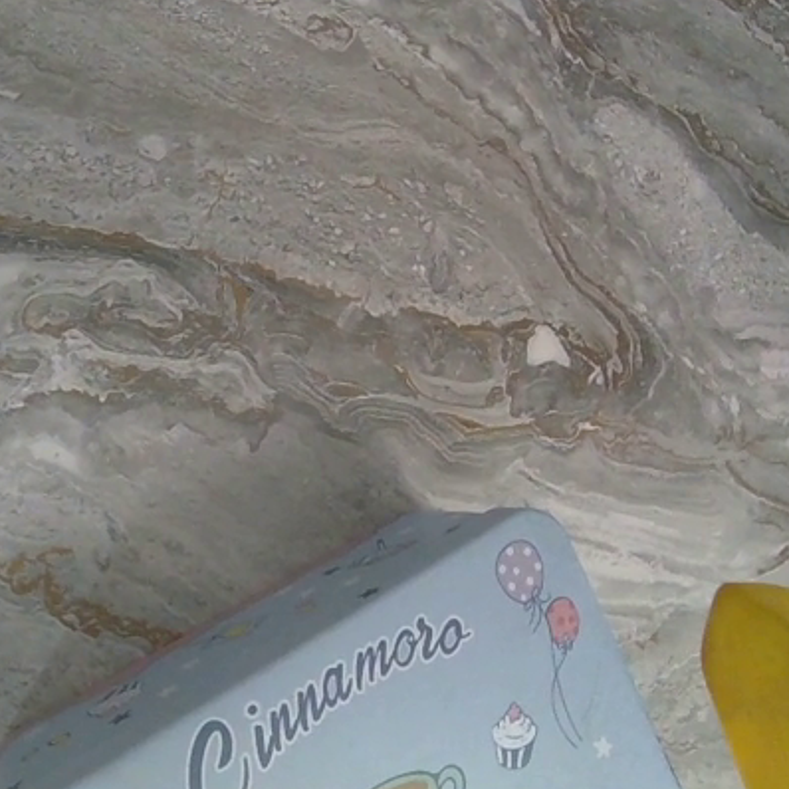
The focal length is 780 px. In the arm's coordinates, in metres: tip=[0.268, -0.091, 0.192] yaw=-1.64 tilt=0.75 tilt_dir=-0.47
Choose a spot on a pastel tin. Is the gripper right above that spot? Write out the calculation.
Pastel tin: at (441, 671)
Where the gripper would land: (126, 565)
Offset right in the picture ≈ 0.074 m
Offset up in the picture ≈ -0.025 m
Picture right, in the arm's axes = (cos(yaw), sin(yaw)) = (cos(-1.64), sin(-1.64)) = (-0.069, -0.998)
Picture up, in the arm's axes = (-sin(yaw), cos(yaw)) = (0.998, -0.069)
Move = offset right · picture right + offset up · picture up = 0.074 · (-0.069, -0.998) + (-0.025) · (0.998, -0.069) = (-0.030, -0.072) m
New position = tip + move = (0.268, -0.091) + (-0.030, -0.072) = (0.238, -0.163) m
Length of the move = √((-0.030)² + (-0.072)²) = 0.078 m
Lined up (within 0.02 m)? 0.078 ≥ 0.02, so no
